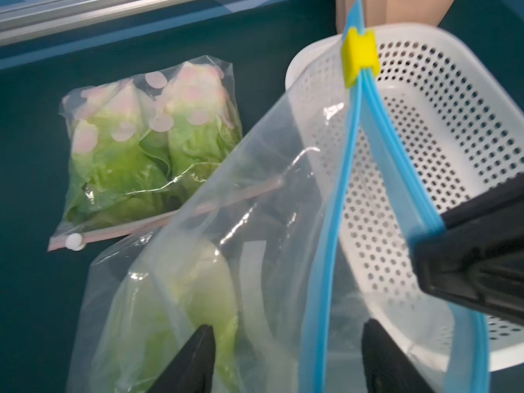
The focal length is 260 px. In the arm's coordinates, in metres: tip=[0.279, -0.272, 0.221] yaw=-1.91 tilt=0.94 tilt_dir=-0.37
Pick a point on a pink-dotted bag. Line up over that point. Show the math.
Pink-dotted bag: at (215, 69)
Going straight down, the gripper lands at: (277, 324)
Offset right in the image ≈ -0.084 m
Offset up in the image ≈ 0.271 m
Image right, in the arm's axes = (cos(yaw), sin(yaw)) = (cos(-1.91), sin(-1.91)) = (-0.333, -0.943)
Image up, in the arm's axes = (-sin(yaw), cos(yaw)) = (0.943, -0.333)
Move = offset right * image right + offset up * image up = -0.084 * (-0.333, -0.943) + 0.271 * (0.943, -0.333) = (0.284, -0.011) m
Goal = tip + move = (0.279, -0.272) + (0.284, -0.011) = (0.563, -0.283) m
Length of the move = sqrt(0.284^2 + (-0.011)^2) = 0.284 m
Lined up before the move (within 0.02 m)? 0.284 >= 0.02, so no
